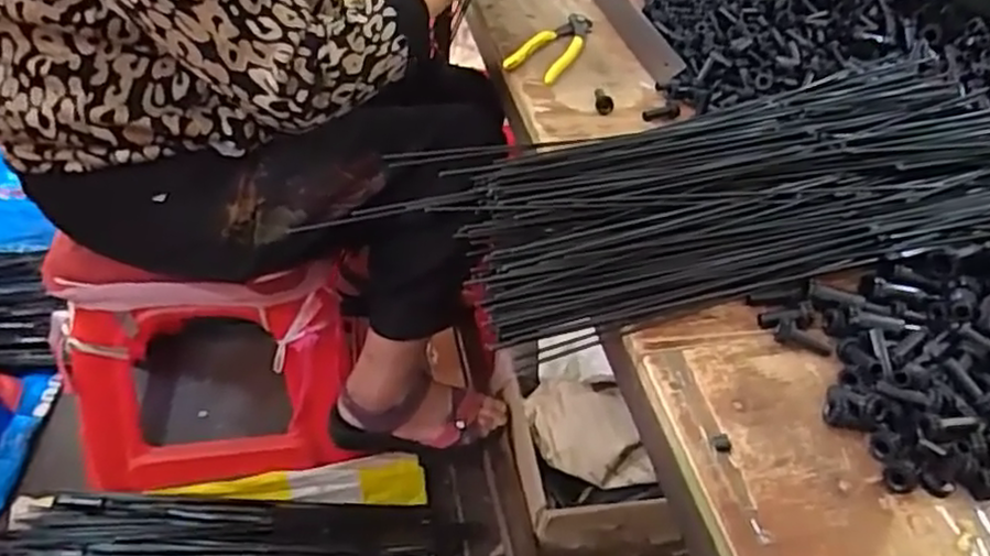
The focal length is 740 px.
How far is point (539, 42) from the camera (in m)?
0.826
